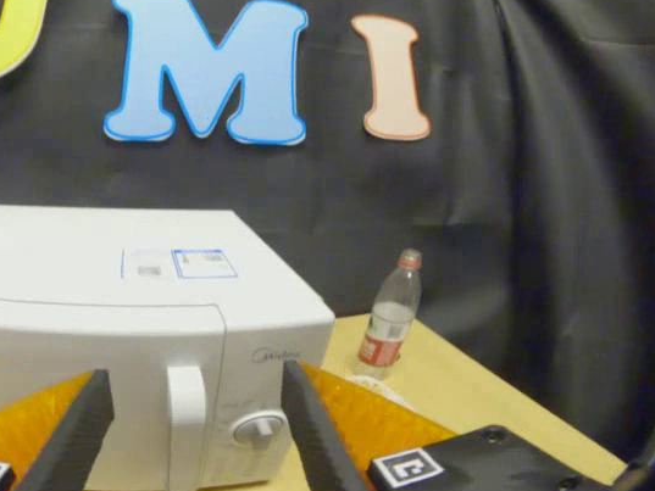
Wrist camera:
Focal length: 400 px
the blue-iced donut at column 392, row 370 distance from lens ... not visible
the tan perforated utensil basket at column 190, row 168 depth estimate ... not visible
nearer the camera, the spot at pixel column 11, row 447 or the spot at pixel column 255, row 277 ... the spot at pixel column 11, row 447
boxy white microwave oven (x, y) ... column 67, row 334
